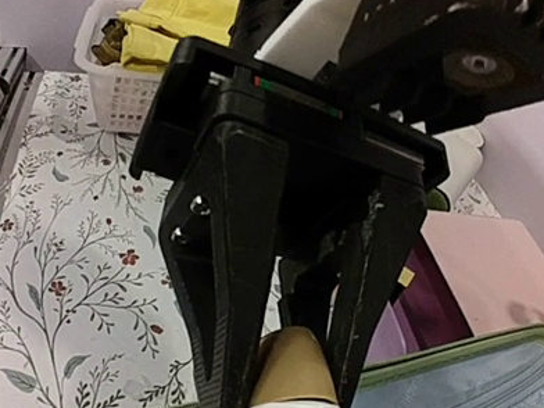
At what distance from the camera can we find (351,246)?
0.134m

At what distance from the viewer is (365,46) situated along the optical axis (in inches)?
3.78

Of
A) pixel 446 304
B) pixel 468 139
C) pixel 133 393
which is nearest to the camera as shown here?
pixel 133 393

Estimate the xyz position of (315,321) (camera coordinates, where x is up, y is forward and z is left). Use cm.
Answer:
(-3.7, 14.5, -1.4)

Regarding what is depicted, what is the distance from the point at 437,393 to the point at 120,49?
468mm

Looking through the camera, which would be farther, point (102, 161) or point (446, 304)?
point (102, 161)

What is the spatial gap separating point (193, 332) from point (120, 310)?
0.929 ft

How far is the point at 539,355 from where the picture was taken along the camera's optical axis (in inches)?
13.39

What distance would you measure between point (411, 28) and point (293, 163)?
0.200 feet

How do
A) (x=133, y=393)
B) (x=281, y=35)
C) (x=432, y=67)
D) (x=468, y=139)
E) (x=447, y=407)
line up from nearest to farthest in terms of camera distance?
(x=432, y=67) < (x=281, y=35) < (x=447, y=407) < (x=133, y=393) < (x=468, y=139)

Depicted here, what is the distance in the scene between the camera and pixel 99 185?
49.5 cm

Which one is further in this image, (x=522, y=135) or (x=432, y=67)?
(x=522, y=135)

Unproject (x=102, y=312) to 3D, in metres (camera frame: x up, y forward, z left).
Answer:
(-0.091, 0.382, 0.147)

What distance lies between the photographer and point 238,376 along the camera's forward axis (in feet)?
0.365

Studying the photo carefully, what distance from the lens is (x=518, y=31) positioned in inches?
2.81

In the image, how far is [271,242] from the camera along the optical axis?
12.0 centimetres

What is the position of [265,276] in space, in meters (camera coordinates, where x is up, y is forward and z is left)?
(-0.018, 0.118, 0.002)

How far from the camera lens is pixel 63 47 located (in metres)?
0.690

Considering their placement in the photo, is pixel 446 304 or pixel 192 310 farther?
pixel 446 304

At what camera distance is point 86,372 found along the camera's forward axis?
1.104 feet

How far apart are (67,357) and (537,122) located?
0.700 m

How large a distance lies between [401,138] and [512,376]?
27.4 centimetres
